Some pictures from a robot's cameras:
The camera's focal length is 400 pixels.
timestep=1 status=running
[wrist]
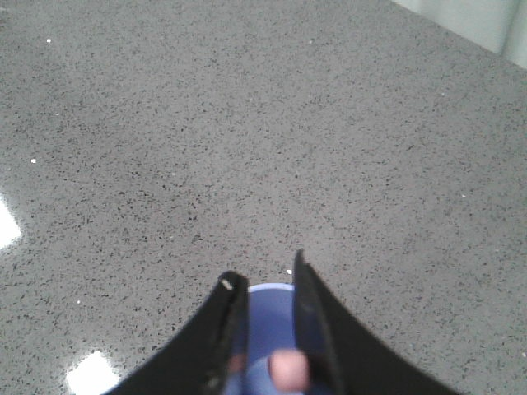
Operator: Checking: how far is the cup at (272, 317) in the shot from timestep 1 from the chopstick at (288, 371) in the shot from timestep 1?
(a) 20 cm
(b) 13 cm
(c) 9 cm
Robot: (b)
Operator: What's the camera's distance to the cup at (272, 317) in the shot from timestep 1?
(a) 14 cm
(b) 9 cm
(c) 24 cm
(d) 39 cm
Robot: (c)
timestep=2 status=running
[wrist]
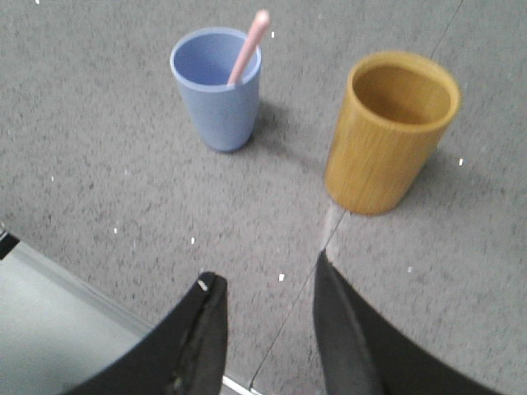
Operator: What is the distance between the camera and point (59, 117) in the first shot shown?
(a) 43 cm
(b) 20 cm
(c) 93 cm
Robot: (a)
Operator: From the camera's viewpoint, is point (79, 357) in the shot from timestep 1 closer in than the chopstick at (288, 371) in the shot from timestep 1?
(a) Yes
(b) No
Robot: (b)
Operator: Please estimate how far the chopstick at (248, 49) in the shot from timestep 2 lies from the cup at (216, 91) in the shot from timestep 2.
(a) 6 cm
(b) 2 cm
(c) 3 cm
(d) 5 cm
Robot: (a)
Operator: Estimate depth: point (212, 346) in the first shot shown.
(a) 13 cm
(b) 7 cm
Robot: (b)
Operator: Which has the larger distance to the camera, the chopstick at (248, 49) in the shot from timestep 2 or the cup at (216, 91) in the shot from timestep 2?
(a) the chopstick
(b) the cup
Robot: (b)
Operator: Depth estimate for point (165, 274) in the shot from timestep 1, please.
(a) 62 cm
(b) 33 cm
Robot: (b)
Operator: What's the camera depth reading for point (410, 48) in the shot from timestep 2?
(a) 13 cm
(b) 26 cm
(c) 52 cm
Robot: (c)
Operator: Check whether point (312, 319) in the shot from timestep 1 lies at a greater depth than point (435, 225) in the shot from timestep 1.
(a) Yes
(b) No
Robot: (b)
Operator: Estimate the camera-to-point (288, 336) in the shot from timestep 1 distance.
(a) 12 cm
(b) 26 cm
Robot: (b)
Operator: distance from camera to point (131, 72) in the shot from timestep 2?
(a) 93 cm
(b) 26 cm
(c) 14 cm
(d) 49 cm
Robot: (d)
